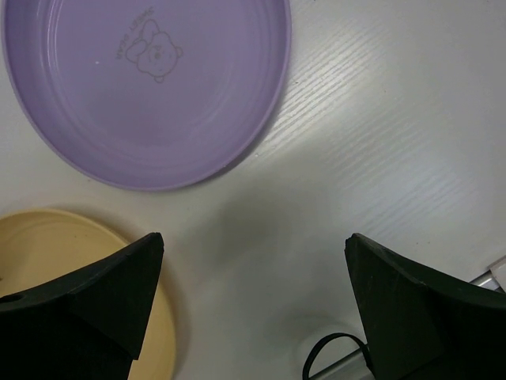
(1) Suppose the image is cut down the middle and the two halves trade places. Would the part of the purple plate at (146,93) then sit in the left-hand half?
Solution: No
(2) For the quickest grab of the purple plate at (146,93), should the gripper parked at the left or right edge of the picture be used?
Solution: Left
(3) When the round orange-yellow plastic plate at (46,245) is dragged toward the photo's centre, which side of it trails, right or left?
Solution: Left
